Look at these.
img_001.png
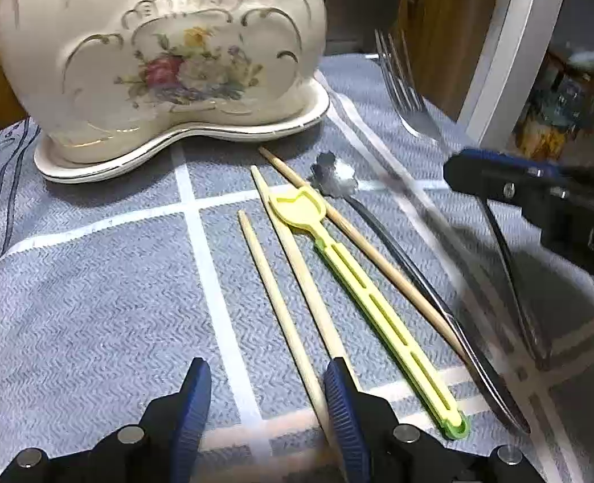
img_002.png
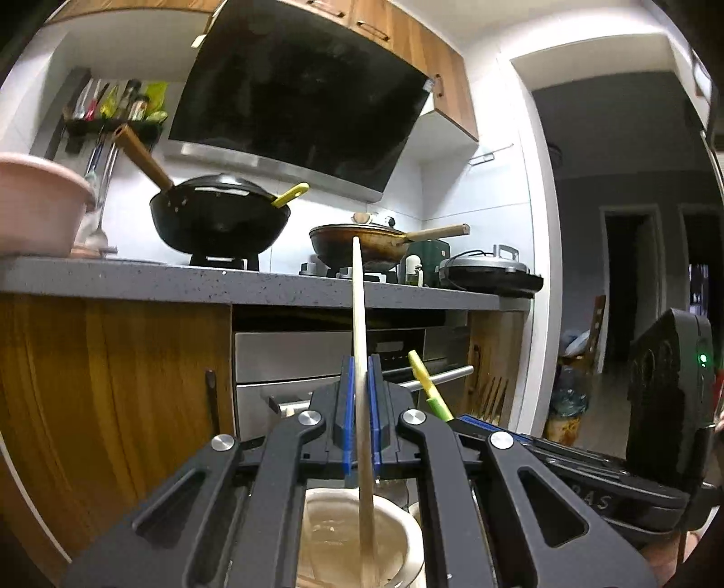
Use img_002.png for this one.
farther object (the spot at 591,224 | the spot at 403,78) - the spot at 591,224
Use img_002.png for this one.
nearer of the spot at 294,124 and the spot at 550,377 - the spot at 294,124
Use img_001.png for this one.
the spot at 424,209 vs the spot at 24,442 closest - the spot at 24,442
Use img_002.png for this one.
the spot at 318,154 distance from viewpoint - 0.936 meters
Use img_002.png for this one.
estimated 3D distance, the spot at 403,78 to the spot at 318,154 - 0.481 meters
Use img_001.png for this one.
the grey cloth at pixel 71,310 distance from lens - 0.131 meters
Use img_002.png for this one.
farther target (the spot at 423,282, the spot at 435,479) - the spot at 423,282
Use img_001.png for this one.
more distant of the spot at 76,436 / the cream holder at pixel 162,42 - the cream holder at pixel 162,42
